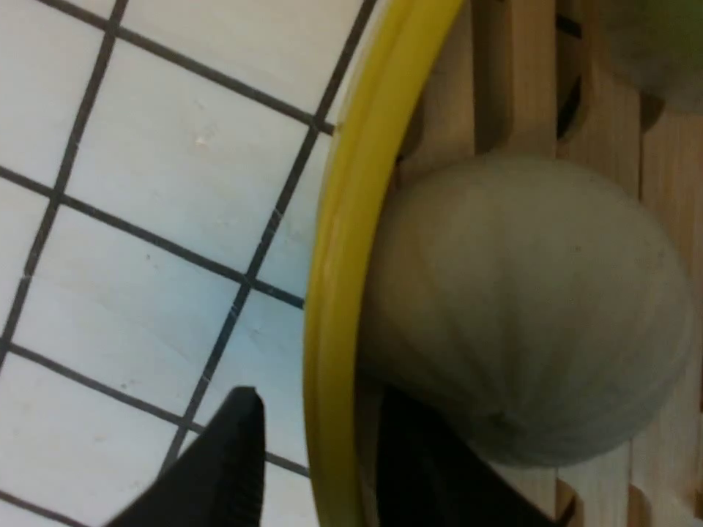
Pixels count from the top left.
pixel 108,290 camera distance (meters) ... 0.14
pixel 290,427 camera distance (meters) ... 0.15
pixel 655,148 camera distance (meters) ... 0.11
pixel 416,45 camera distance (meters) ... 0.08
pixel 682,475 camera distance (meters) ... 0.13
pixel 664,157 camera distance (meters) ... 0.11
